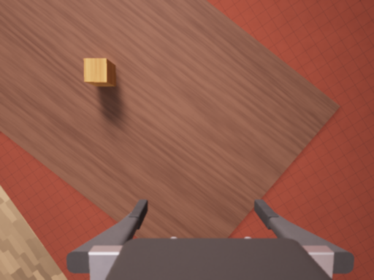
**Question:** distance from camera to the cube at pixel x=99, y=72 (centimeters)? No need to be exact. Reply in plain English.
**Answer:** About 24 cm from the camera.

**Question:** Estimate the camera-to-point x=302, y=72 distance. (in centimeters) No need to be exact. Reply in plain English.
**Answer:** 26 cm, roughly.

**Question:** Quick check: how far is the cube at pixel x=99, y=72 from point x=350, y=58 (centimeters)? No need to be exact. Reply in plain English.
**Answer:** About 32 cm.

